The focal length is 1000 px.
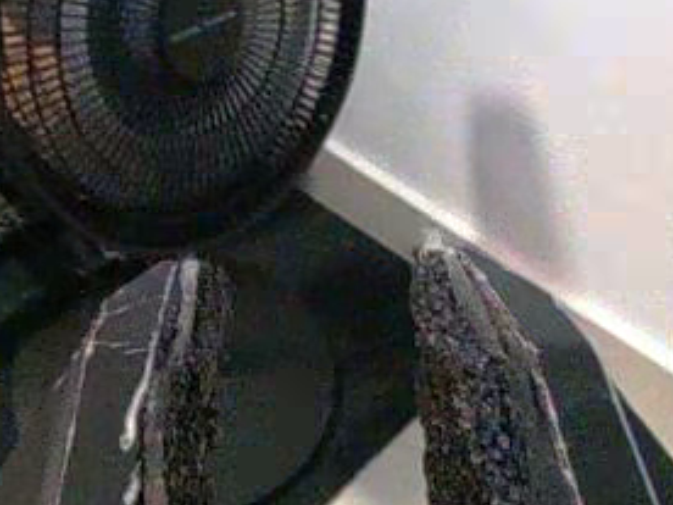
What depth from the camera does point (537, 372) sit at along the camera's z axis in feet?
0.277

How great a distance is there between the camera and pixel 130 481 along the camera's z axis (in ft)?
0.245

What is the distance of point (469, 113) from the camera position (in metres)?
0.936

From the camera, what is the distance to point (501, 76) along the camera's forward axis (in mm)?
893

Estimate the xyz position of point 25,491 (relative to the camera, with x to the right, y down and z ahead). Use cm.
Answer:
(-2.4, 1.8, 7.6)

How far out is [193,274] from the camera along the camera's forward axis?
0.101m

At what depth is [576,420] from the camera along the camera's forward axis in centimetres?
8.0

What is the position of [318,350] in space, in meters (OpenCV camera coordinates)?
(-0.021, 0.093, 0.988)

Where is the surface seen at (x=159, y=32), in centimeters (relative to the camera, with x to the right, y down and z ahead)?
(-11.9, -14.8, 65.3)

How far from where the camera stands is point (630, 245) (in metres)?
0.900

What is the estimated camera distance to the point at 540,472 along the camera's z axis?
0.253 ft

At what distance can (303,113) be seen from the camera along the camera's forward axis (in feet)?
2.472

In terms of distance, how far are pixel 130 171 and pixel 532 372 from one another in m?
0.607

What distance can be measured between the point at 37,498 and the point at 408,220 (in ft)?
3.216
